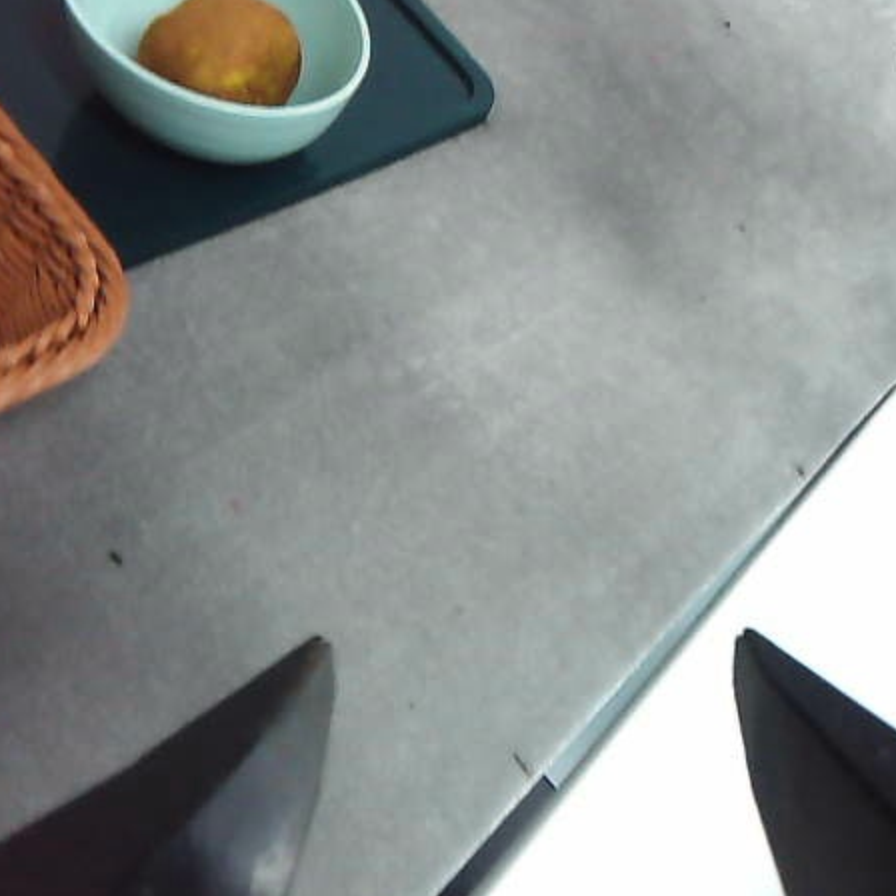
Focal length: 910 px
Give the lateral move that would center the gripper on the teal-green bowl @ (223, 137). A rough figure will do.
About 12 centimetres to the left, I think.
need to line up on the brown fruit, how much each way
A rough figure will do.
Move 13 centimetres to the left and 9 centimetres up.
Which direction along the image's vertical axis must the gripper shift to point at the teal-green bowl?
Up from the camera's view.
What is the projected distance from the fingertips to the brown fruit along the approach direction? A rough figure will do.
Something like 30 centimetres.
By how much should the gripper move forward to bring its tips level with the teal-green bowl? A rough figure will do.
The teal-green bowl: 27 centimetres.
